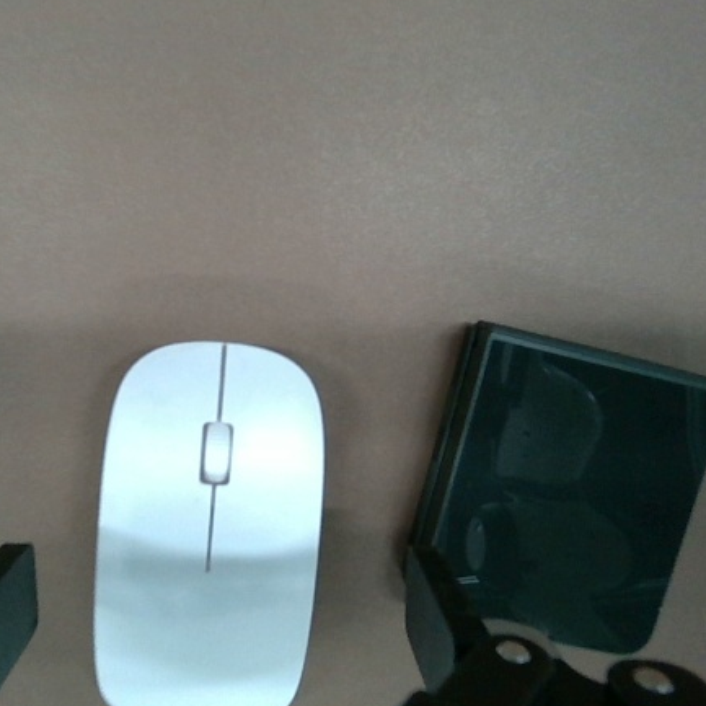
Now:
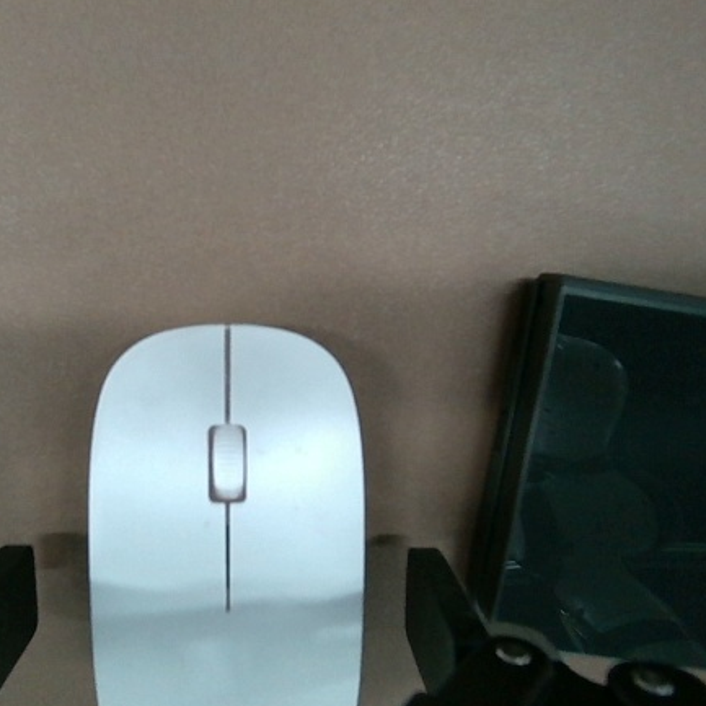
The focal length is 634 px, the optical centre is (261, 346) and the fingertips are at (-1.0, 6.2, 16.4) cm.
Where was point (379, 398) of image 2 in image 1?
[341, 411]
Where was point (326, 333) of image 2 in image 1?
[303, 355]
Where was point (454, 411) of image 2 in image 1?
[401, 427]
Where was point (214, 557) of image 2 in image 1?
[200, 528]
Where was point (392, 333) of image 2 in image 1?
[356, 359]
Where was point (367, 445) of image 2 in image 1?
[329, 449]
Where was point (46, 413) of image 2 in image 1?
[69, 403]
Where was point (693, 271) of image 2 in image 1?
[600, 328]
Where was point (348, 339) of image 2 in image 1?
[320, 362]
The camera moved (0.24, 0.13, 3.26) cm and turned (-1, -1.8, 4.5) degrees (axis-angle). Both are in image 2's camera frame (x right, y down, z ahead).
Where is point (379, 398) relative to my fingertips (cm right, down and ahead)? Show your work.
Match in image 1: (341, 411)
Lens distortion: small, but the shift is too small to rely on once the turn is undone
Estimated depth ≈ 14.7 cm
Right of the camera = (x - centre x) · depth / focal length = (379 - 261) · 14.7 / 634 = 2.7 cm
Down from the camera = (y - centre y) · depth / focal length = (398 - 346) · 14.7 / 634 = 1.2 cm
Offset = (right, down, depth) - fingertips = (2.7, 1.2, 14.7) - (-1.0, 6.2, 16.4) = (3.7, -5.0, -1.7) cm
Between the fingers? no
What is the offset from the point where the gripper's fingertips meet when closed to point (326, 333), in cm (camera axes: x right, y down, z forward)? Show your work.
Match in image 1: (303, 355)
Lens distortion: small
Without the rotation = (303, 355) rotated by (1, 1.8, -4.5) degrees = (323, 340)
Parallax in y = 340 - 333 = 7 px, too small to triangulate
Estimated depth ≈ 14.5 cm
Right of the camera = (x - centre x) · depth / focal length = (326 - 261) · 14.5 / 634 = 1.5 cm
Down from the camera = (y - centre y) · depth / focal length = (333 - 346) · 14.5 / 634 = -0.3 cm
Offset = (right, down, depth) - fingertips = (1.5, -0.3, 14.5) - (-1.0, 6.2, 16.4) = (2.5, -6.5, -1.9) cm
Between the fingers? no
